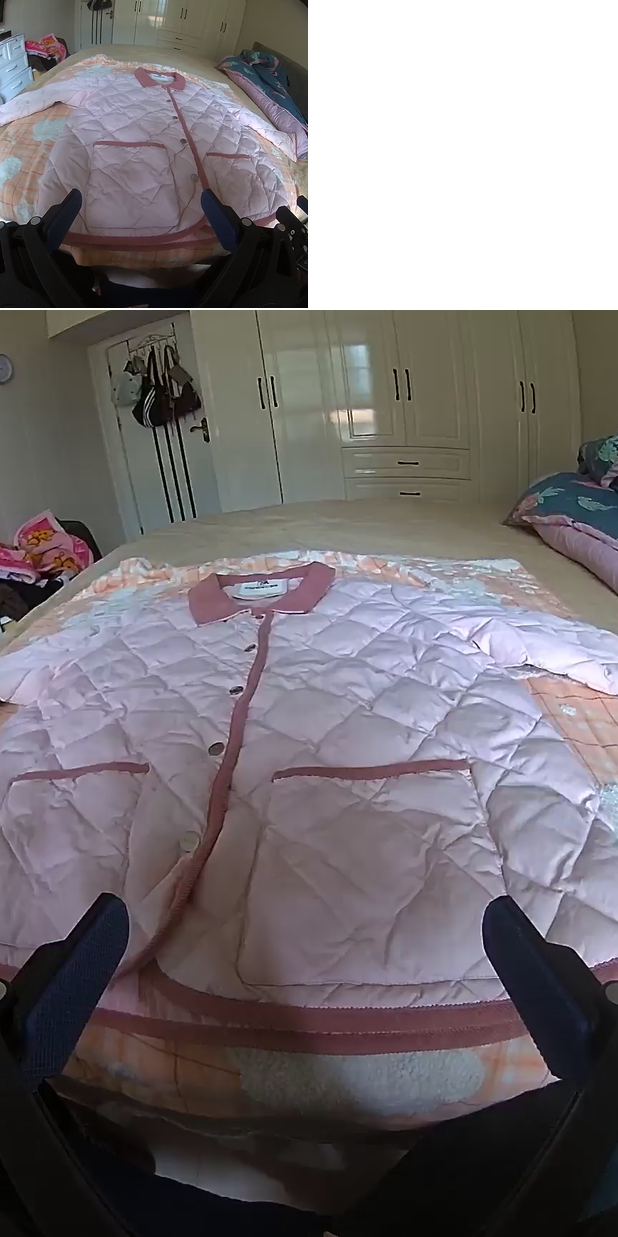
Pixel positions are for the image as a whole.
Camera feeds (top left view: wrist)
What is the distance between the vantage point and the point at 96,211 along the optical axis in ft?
0.639

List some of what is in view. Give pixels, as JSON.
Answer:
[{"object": "blanket", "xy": [6, 152]}]

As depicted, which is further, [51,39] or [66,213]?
[51,39]

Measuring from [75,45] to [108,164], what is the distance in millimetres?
3621

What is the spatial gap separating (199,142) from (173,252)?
0.813 feet

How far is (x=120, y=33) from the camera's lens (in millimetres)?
1888

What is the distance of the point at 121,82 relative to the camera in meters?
0.492

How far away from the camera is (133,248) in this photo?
0.611 feet

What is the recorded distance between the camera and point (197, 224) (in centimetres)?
21.3

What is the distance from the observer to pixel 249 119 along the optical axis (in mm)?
464

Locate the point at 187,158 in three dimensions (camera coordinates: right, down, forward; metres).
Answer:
(0.067, 0.009, 0.293)

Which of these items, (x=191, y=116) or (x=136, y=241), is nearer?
(x=136, y=241)

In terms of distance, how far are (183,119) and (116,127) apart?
0.191m

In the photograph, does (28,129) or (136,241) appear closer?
(136,241)

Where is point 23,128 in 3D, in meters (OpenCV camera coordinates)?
(-0.372, -0.074, 0.289)

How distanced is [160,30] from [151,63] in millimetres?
1966

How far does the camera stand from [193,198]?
24.0 centimetres

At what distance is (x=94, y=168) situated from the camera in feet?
0.775
